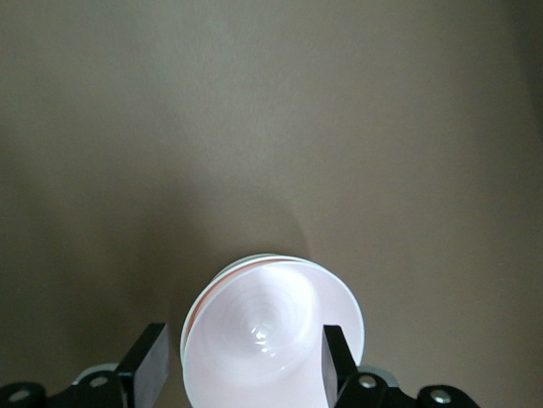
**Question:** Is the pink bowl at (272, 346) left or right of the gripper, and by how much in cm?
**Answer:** 1.3 centimetres to the right

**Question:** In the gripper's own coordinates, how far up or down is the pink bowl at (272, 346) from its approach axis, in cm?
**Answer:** 5.6 centimetres down

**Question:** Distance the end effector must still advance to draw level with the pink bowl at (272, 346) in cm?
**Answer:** about 10.9 centimetres

